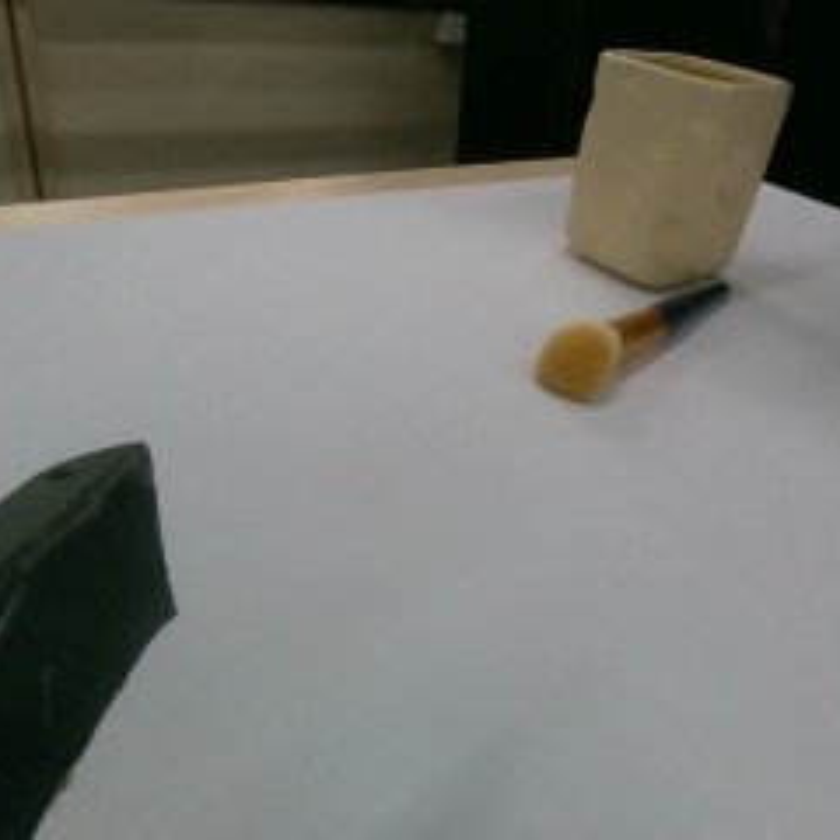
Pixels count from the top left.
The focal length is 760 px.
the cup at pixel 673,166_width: 9.4 cm
